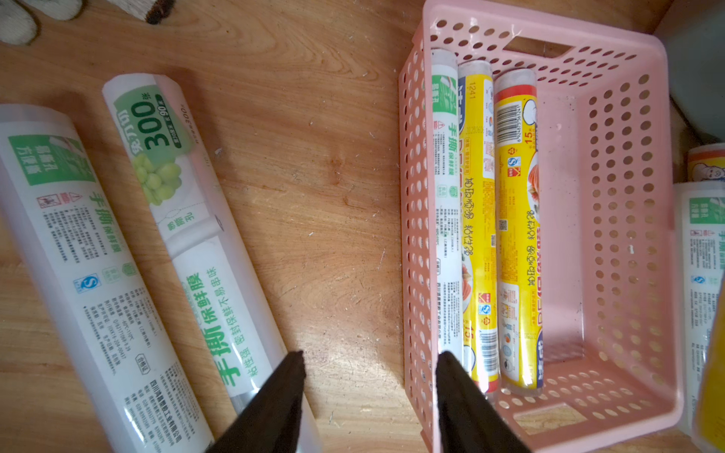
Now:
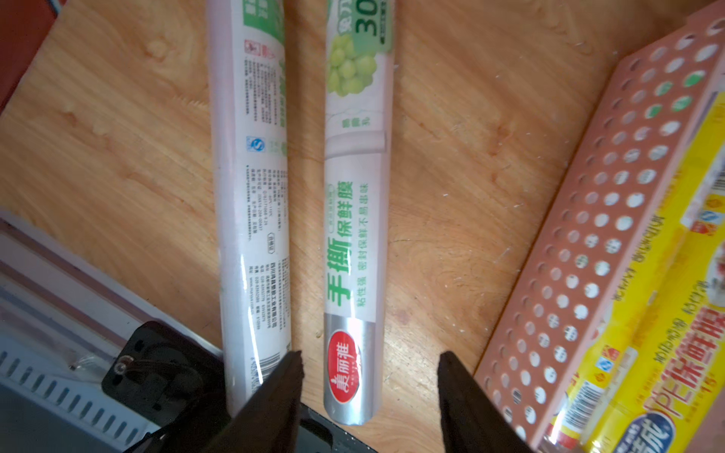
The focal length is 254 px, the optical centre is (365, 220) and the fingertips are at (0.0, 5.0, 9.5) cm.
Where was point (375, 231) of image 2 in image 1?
[241, 303]
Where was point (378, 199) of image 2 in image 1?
[231, 274]
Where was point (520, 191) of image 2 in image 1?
[372, 202]
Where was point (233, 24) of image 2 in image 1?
[19, 190]
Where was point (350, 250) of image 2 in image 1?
[222, 331]
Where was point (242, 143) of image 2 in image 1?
[70, 289]
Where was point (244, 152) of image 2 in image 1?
[76, 296]
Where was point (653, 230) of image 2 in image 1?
[470, 190]
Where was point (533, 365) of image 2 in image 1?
[423, 343]
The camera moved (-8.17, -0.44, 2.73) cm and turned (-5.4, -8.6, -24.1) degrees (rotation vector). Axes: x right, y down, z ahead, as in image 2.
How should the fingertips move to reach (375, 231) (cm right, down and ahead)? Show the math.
Match in image 1: (241, 303)
Lens distortion: small
With the camera's turn undone = (241, 303) rotated by (5.4, 8.6, 24.1) degrees = (270, 228)
Disparity in x = 270 - 375 = -105 px
Pixels from centre = 270 - 365 = -95 px
Depth = (focal length * move right - pixels from centre * move ahead) / disparity = (254 * (-8.17) - (-95) * 2.73) / (-105) = (-2075.18 - (-259.35)) / (-105) = -1815.83 / (-105) = 17.3 cm
Right of the camera = (x - centre x) * depth / focal length = (375 - 365) * 17.3 / 254 = 0.7 cm
Down from the camera = (y - centre y) * depth / focal length = (231 - 220) * 17.3 / 254 = 0.7 cm
From the fingertips = (right, down, depth) - fingertips = (0.7, 0.7, 17.3) - (0.0, 5.0, 9.5) = (0.7, -4.3, 7.8) cm
Would closing now pinch that exact spot? no
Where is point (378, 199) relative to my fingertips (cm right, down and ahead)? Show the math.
Match in image 1: (231, 274)
Lens distortion: small
With the camera's turn undone = (231, 274) rotated by (5.4, 8.6, 24.1) degrees = (272, 200)
Disparity in x = 272 - 378 = -106 px
Pixels from centre = 272 - 365 = -93 px
Depth = (focal length * move right - pixels from centre * move ahead) / disparity = (254 * (-8.17) - (-93) * 2.73) / (-106) = (-2075.18 - (-253.89)) / (-106) = -1821.29 / (-106) = 17.2 cm
Right of the camera = (x - centre x) * depth / focal length = (378 - 365) * 17.2 / 254 = 0.9 cm
Down from the camera = (y - centre y) * depth / focal length = (199 - 220) * 17.2 / 254 = -1.4 cm
From the fingertips = (right, down, depth) - fingertips = (0.9, -1.4, 17.2) - (0.0, 5.0, 9.5) = (0.9, -6.4, 7.7) cm
Would closing now pinch that exact spot? no
